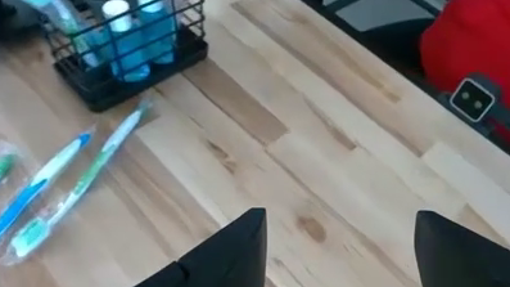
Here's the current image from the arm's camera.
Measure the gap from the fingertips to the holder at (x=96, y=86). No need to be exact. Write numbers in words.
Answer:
thirty-nine centimetres
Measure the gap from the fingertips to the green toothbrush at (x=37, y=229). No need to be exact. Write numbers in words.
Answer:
thirty-three centimetres
